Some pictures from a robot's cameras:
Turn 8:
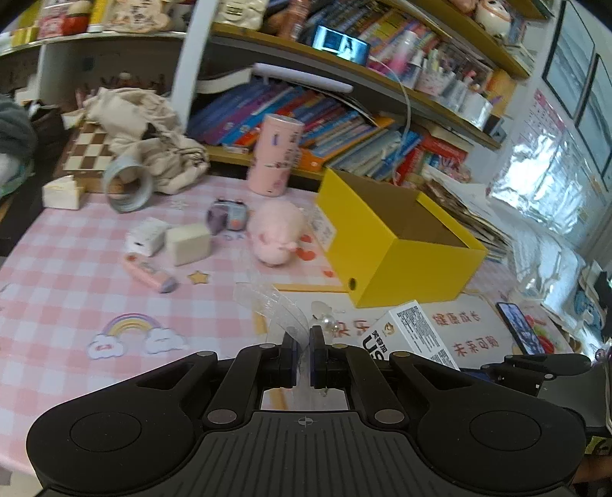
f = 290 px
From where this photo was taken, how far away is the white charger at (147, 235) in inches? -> Looks like 13.0 in.
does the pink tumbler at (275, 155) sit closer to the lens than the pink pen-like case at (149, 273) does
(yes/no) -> No.
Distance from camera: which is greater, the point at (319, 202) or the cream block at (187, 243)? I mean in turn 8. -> That would be the point at (319, 202).
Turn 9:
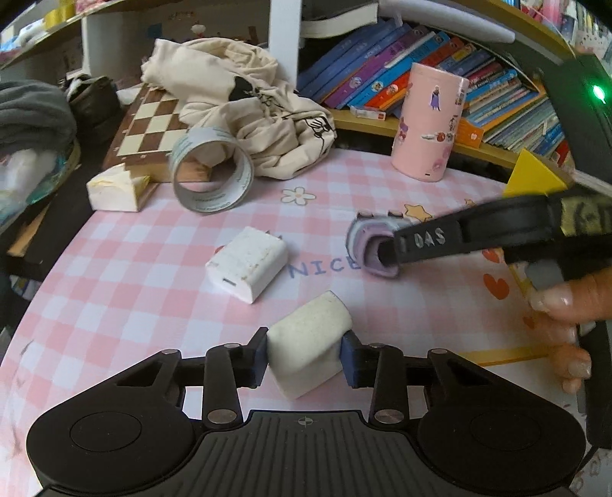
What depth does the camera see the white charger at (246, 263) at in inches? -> Depth: 8.1 in.
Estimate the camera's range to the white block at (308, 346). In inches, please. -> I'd estimate 5.1 in.
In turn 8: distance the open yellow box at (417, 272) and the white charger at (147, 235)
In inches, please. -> About 14.6 in apart.
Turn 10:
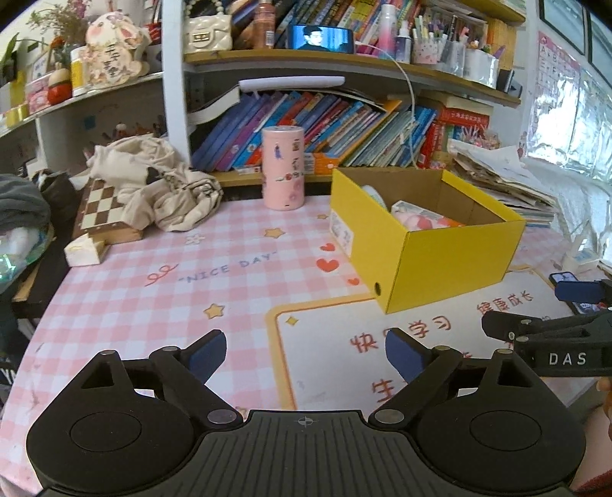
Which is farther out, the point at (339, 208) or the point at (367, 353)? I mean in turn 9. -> That would be the point at (339, 208).
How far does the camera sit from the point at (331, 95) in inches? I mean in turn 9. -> The camera is 17.4 in from the point at (331, 95).
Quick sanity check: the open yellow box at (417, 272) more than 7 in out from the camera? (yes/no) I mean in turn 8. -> Yes.
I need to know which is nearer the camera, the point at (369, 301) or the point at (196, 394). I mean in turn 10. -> The nearer one is the point at (196, 394).
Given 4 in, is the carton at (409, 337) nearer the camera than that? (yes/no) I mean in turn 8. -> No.
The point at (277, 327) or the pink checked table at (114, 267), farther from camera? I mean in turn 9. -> The pink checked table at (114, 267) is further away.
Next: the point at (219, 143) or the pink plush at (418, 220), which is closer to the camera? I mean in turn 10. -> Looks like the pink plush at (418, 220).
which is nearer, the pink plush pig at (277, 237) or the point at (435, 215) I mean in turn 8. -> Closer: the pink plush pig at (277, 237)
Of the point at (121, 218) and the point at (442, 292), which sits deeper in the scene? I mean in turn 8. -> It would be the point at (442, 292).
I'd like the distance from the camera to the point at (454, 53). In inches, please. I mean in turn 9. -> Close to 14.0 in.
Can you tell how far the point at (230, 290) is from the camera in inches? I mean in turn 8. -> Estimated at 13.6 in.
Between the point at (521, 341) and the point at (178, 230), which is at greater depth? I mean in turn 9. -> The more distant is the point at (178, 230).
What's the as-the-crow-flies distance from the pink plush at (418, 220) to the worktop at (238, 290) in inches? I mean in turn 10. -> About 10.9 in apart.
